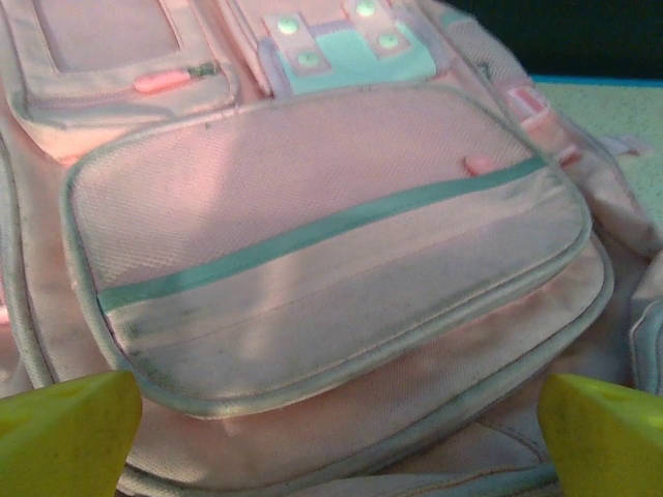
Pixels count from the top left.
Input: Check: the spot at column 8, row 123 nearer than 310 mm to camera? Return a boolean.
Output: True
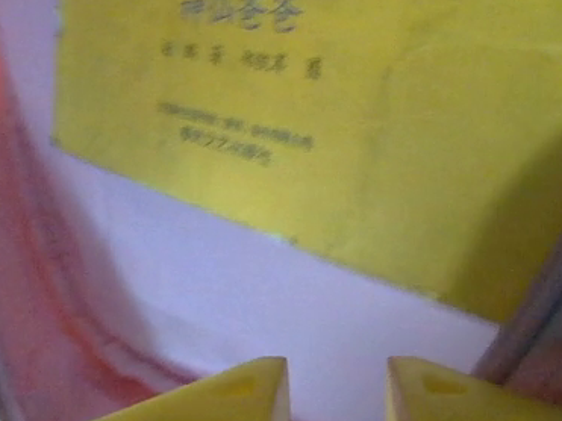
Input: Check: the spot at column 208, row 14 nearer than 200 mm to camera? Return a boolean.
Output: True
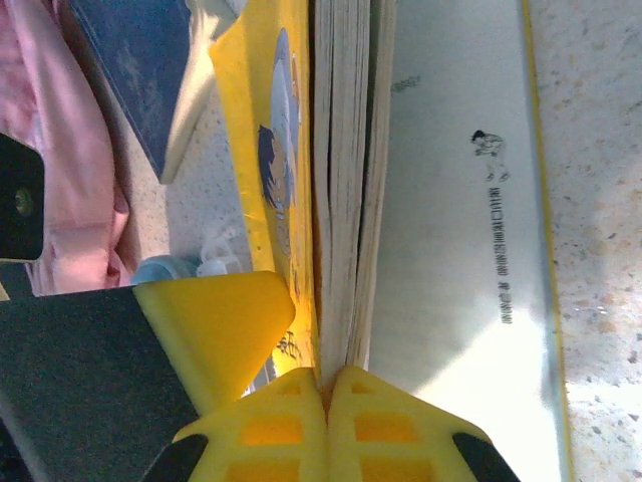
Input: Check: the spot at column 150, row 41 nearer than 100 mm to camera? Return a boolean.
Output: False
